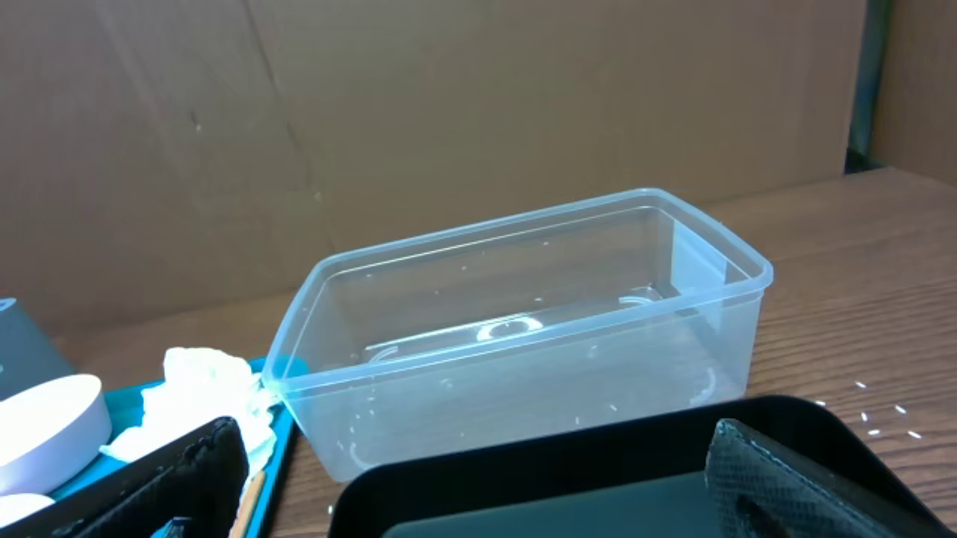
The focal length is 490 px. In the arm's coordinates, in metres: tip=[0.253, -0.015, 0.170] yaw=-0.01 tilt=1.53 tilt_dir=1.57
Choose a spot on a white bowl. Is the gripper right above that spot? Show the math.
White bowl: pixel (68, 435)
Spot straight below the gripper: below the image
Offset right in the image ~ -0.340 m
Offset up in the image ~ 0.194 m
Image right, in the arm's axes = (cos(yaw), sin(yaw)) = (cos(-0.01), sin(-0.01)) = (1.000, -0.010)
Image up, in the arm's axes = (-sin(yaw), cos(yaw)) = (0.010, 1.000)
Move = offset right * image right + offset up * image up = -0.340 * (1.000, -0.010) + 0.194 * (0.010, 1.000) = (-0.338, 0.197) m
New position = tip + move = (0.253, -0.015) + (-0.338, 0.197) = (-0.085, 0.182) m
Distance to move = sqrt((-0.338)**2 + 0.197**2) = 0.391 m
Lined up (within 0.02 m)? 0.391 >= 0.02, so no
